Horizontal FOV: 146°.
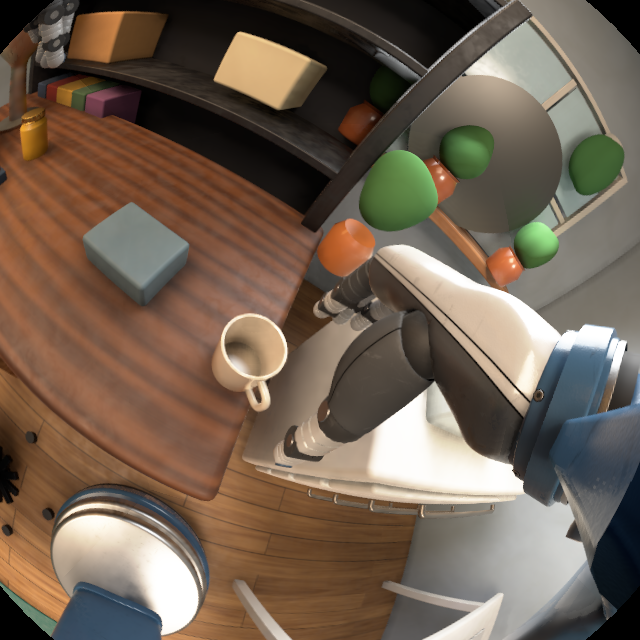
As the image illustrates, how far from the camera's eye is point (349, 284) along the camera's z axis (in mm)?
203

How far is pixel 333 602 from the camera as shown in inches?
27.97

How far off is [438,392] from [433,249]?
3.245 ft

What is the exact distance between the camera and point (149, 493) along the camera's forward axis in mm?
628

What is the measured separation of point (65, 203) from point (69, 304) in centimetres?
25.8

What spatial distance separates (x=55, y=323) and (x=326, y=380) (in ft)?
2.05

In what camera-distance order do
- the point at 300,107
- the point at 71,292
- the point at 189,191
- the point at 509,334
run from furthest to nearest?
the point at 300,107 → the point at 189,191 → the point at 71,292 → the point at 509,334

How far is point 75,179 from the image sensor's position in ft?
1.01

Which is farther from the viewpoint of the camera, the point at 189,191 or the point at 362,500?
the point at 362,500

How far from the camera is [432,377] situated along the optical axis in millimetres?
101

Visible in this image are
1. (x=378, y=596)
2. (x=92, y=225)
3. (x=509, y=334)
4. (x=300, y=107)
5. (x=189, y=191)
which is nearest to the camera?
(x=509, y=334)

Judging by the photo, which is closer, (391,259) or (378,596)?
(391,259)

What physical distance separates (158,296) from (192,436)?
22.7 centimetres

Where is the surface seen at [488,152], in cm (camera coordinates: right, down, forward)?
(51.9, -51.6, 52.6)

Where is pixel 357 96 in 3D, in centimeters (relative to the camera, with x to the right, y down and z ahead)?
(11.2, -67.0, 53.5)

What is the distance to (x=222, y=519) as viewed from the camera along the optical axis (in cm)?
75.8

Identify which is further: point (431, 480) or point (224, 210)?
point (224, 210)

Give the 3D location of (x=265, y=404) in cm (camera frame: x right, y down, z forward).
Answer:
(-6.9, 10.7, 30.1)

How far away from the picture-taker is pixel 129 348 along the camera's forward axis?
293 mm

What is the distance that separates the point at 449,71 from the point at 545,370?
552 millimetres

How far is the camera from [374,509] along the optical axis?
1.833 ft

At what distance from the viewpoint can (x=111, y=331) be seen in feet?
0.93

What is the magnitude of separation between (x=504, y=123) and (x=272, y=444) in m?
1.34
